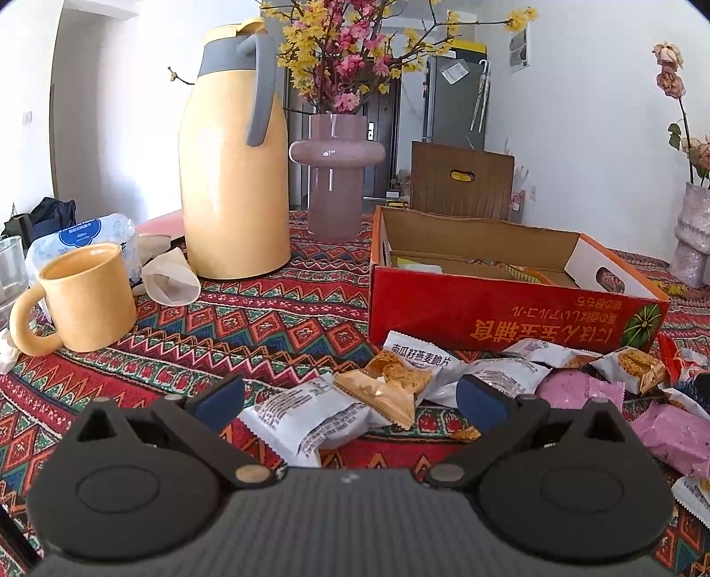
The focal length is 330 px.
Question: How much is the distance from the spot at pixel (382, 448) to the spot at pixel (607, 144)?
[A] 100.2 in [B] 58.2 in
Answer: [B]

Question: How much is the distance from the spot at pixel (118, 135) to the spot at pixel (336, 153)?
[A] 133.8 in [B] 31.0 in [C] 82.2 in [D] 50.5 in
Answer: [A]

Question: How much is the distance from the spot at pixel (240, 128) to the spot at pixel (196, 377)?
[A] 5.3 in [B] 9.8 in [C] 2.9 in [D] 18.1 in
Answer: [B]

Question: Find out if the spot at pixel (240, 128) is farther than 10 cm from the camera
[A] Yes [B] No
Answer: [A]

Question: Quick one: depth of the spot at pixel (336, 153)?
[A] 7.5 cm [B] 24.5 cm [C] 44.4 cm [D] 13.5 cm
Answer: [C]

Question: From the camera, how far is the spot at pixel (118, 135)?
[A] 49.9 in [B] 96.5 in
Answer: [B]

